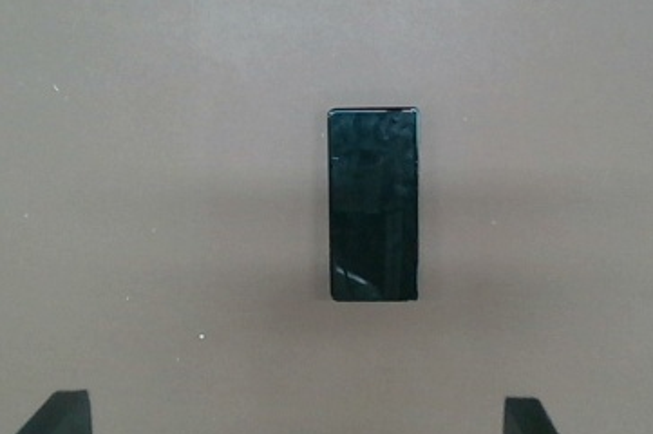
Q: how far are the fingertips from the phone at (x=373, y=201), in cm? About 39.9 cm.
